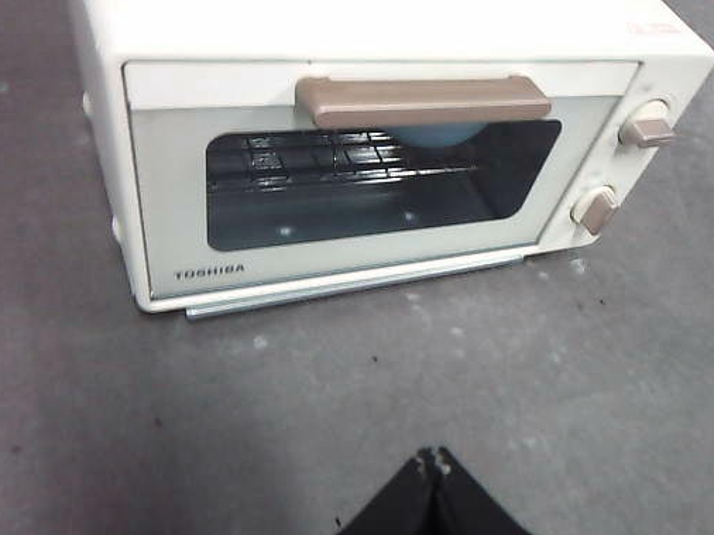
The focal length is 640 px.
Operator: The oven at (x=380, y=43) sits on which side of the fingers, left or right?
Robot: I'm going with left.
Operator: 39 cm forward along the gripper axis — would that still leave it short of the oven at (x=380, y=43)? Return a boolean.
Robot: false
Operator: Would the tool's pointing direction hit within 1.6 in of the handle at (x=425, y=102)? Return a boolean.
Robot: false
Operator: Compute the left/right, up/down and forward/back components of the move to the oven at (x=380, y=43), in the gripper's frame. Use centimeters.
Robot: It's 2.6 cm to the left, 9.6 cm up and 23.6 cm forward.
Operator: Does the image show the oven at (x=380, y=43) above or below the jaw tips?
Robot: In the image, the oven at (x=380, y=43) is above the jaw tips.
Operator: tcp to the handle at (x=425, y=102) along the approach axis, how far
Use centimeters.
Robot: About 23.1 cm.
